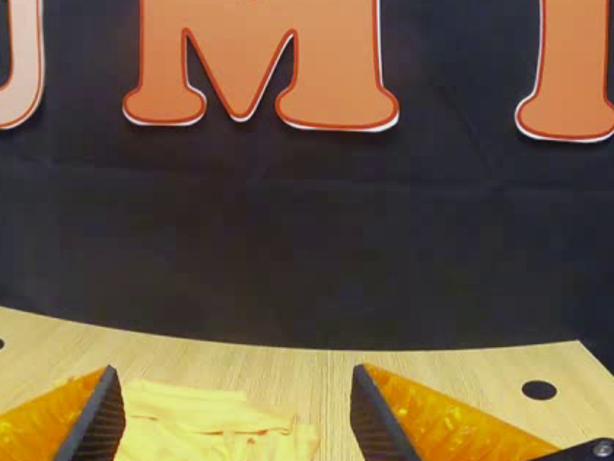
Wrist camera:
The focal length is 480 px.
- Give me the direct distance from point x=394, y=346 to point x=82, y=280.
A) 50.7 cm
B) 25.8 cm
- A) 50.7 cm
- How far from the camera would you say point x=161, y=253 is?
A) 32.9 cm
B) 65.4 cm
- B) 65.4 cm
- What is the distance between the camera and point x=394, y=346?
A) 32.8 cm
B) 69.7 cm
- B) 69.7 cm
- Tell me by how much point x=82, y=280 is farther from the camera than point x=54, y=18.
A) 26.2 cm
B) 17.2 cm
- B) 17.2 cm
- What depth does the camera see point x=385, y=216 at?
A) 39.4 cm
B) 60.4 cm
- B) 60.4 cm
